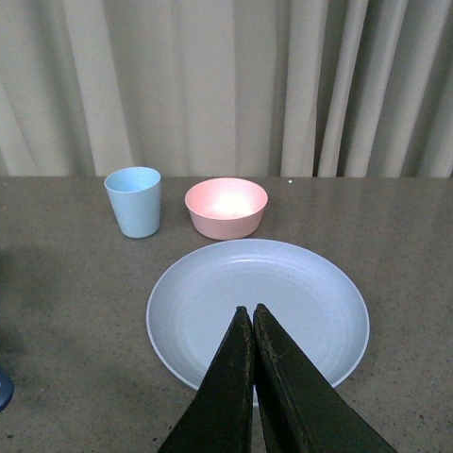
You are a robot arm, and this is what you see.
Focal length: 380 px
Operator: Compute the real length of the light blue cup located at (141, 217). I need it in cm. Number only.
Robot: 10.2
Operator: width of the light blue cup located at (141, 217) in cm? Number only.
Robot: 6.6
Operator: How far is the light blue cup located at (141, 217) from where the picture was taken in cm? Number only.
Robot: 52.0
